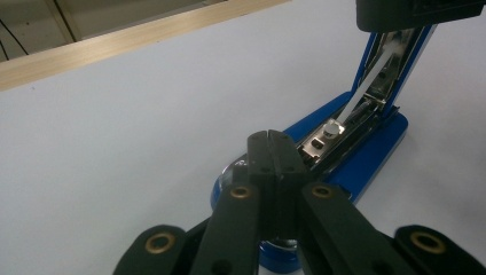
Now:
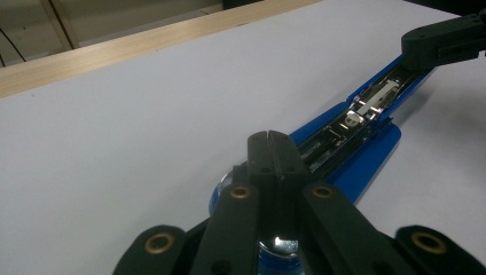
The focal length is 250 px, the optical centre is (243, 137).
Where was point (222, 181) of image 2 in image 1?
[224, 172]
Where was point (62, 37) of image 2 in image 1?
[65, 31]
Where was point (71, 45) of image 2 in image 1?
[74, 39]
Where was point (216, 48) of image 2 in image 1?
[217, 39]
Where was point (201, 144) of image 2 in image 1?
[202, 136]
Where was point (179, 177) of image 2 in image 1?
[180, 169]
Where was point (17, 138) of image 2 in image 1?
[18, 131]
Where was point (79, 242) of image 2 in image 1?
[80, 234]
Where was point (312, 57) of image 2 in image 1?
[316, 47]
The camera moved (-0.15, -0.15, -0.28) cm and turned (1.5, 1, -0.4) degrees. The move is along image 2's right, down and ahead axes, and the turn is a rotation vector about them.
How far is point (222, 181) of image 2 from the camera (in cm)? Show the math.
In image 1: (224, 172)
Lens distortion: small
With the camera's turn undone = (224, 172) rotated by (-1.5, -1, 0.4) degrees = (219, 179)
Disparity in x = 219 - 222 = -3 px, too small to triangulate
Estimated depth ≈ 11.0 cm
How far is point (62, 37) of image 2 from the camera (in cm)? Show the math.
In image 1: (65, 31)
Lens distortion: small
With the camera's turn undone = (65, 31) rotated by (-1.5, -1, 0.4) degrees = (61, 36)
Disparity in x = 61 - 62 = -1 px, too small to triangulate
Estimated depth ≈ 109.2 cm
